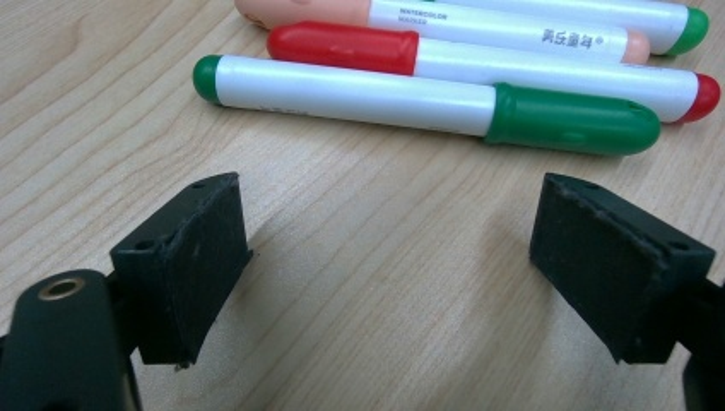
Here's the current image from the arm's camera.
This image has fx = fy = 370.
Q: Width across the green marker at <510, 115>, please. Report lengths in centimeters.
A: 1.4 cm
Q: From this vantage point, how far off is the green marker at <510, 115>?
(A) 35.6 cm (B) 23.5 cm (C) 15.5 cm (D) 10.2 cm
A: D
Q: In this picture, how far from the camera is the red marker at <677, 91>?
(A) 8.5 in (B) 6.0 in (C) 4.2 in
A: C
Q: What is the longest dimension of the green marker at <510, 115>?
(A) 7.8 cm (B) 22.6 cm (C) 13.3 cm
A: C
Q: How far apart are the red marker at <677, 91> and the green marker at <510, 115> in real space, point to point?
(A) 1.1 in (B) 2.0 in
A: B
